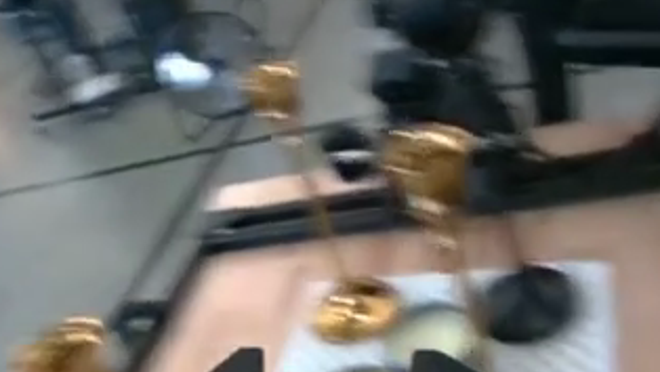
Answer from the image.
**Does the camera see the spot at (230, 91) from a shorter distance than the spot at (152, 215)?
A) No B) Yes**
A

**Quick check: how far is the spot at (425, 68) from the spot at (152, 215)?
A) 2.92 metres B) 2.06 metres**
A

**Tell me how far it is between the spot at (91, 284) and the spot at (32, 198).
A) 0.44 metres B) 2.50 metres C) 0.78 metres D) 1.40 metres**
D

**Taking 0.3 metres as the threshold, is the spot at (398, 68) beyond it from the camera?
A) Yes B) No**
A

